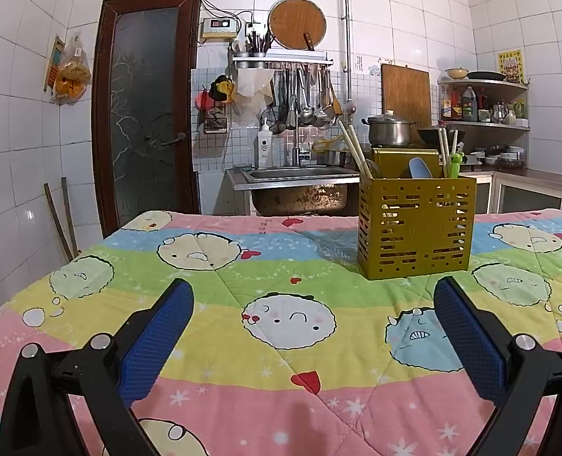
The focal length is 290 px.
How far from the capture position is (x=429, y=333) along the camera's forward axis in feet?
0.788

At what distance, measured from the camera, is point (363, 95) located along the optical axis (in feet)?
5.572

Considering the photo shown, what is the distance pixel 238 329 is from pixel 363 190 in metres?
0.231

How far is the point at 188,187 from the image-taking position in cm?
163.7

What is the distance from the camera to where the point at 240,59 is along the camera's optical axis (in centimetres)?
138.6

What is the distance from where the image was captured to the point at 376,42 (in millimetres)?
1612

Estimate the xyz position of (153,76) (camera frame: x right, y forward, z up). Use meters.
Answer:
(-0.759, 1.410, 0.843)

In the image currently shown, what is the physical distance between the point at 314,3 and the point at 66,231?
206.7 centimetres

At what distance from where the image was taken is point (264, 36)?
56.27 inches

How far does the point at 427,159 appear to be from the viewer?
38.9cm

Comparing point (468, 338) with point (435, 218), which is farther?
point (435, 218)

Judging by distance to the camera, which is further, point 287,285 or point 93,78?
point 93,78

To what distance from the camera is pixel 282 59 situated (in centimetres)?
145.9

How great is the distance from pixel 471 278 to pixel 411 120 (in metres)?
1.814

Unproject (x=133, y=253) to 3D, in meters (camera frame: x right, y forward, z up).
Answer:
(-0.236, 0.425, -0.045)

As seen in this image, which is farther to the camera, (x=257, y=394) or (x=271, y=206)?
(x=271, y=206)

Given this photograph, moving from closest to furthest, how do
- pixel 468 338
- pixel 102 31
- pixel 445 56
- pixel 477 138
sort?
pixel 468 338, pixel 102 31, pixel 445 56, pixel 477 138

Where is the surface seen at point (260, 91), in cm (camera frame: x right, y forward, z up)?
(-12.1, 143.1, 71.7)

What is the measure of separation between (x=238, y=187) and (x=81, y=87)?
3.971 feet

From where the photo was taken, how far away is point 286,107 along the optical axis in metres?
1.553

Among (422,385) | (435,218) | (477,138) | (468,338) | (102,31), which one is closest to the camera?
(468,338)

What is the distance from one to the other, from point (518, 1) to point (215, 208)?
2797 millimetres

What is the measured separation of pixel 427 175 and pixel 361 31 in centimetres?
173.7
